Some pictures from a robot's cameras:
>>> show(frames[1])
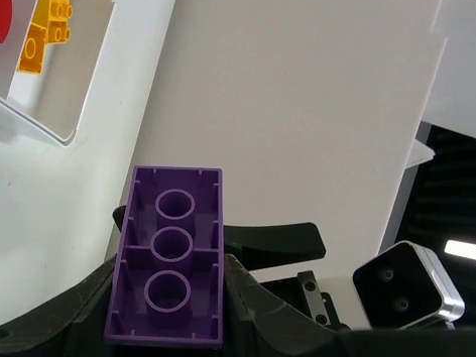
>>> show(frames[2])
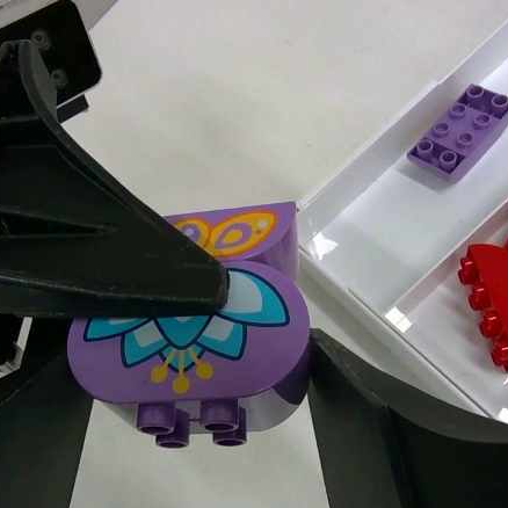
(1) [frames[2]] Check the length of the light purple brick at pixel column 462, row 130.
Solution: 63 millimetres
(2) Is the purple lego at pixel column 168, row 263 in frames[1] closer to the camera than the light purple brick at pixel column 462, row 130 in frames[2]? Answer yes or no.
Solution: yes
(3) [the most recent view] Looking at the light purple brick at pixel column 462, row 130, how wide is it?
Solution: 35 millimetres
